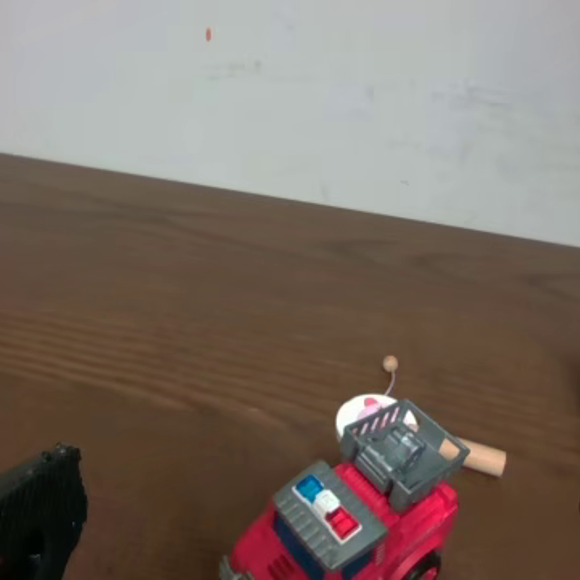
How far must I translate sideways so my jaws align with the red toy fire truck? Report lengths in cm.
Right: 1.2 cm
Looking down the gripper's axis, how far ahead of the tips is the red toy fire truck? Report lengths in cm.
6.7 cm
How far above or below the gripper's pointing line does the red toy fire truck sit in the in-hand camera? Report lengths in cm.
Down: 9.2 cm
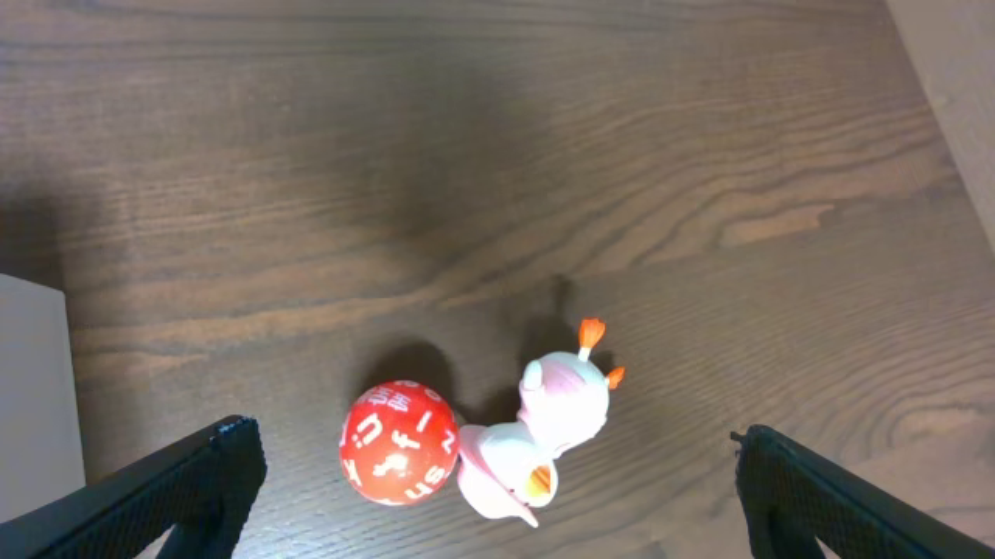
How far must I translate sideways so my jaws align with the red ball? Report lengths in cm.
Left: 4.7 cm
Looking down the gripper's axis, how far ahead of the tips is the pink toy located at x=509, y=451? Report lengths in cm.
13.9 cm
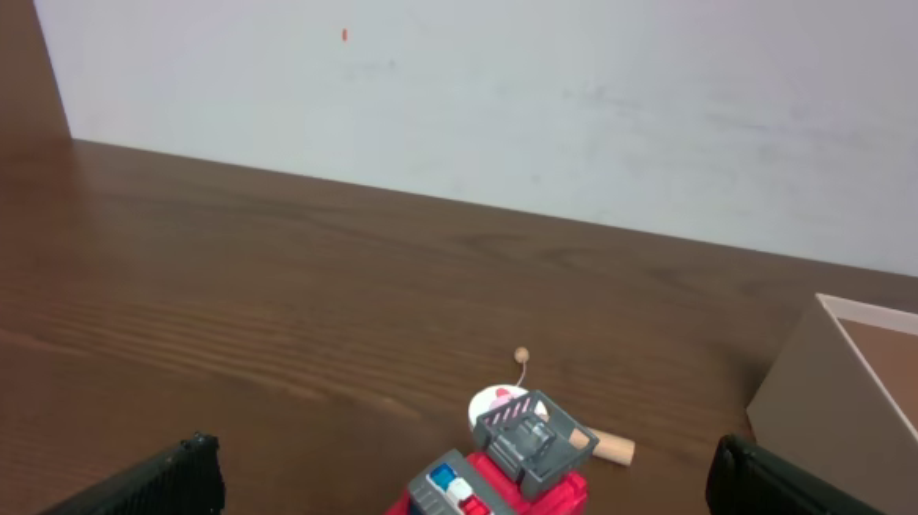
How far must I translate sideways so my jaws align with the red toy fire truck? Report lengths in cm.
Right: 1.2 cm
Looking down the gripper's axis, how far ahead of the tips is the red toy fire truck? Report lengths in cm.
6.7 cm
